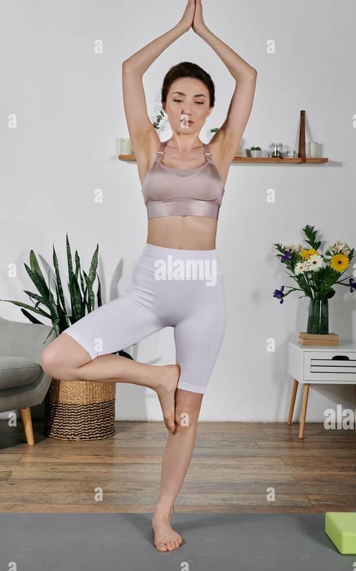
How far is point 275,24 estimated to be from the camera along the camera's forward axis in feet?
14.7

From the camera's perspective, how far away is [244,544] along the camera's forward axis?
2456 mm

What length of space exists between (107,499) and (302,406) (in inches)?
60.8

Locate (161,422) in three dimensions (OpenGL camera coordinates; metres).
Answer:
(-0.10, -0.84, -4.49)

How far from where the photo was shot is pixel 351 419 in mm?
4530

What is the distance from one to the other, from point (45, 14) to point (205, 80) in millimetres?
2356

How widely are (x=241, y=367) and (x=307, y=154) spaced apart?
1366 mm

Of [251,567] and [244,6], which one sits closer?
[251,567]

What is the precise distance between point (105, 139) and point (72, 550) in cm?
274

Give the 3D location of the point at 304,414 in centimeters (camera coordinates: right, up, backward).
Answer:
(71, -73, -411)

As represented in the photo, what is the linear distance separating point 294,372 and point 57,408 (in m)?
1.38

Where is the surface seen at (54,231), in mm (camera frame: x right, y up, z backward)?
(-752, 329, -4491)

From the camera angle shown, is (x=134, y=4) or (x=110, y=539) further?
(x=134, y=4)

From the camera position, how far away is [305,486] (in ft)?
10.4

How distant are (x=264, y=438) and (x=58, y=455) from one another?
3.83ft

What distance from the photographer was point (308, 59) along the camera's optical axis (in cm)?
451

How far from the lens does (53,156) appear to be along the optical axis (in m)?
4.48

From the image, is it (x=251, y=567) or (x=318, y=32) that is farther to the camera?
(x=318, y=32)

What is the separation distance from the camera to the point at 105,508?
283 centimetres

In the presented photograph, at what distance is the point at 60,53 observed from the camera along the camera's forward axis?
4458mm

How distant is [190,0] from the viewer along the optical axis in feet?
8.30
